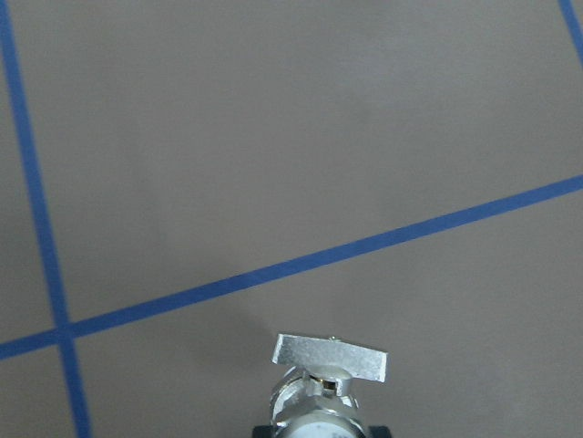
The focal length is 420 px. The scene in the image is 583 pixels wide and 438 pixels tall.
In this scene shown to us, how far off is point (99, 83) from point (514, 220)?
0.30m

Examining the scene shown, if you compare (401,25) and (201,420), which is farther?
(401,25)

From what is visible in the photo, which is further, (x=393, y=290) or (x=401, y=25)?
(x=401, y=25)

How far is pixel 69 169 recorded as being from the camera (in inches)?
10.96

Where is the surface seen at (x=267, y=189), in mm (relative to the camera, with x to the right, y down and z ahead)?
(-17, -21, 289)

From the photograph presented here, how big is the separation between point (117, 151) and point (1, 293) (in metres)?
0.12

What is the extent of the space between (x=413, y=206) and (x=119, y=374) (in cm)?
22.3

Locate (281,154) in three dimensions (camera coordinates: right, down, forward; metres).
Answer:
(-0.007, -0.046, 0.292)

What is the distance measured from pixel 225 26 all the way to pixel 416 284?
223 mm

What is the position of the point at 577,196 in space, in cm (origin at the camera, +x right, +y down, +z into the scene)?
(20.7, -1.8, 30.6)

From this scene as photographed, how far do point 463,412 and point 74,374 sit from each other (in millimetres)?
256

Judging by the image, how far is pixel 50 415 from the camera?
10.28 inches

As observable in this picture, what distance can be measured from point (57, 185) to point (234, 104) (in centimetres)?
12.8

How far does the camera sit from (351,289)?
28.7 centimetres

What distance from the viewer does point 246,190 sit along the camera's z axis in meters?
0.29

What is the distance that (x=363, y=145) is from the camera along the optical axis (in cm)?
29.8

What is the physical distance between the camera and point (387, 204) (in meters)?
0.29

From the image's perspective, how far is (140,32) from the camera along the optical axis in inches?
11.48

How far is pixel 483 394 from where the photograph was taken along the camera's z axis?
0.29m

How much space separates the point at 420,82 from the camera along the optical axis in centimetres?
30.6

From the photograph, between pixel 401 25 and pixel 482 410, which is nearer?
pixel 482 410
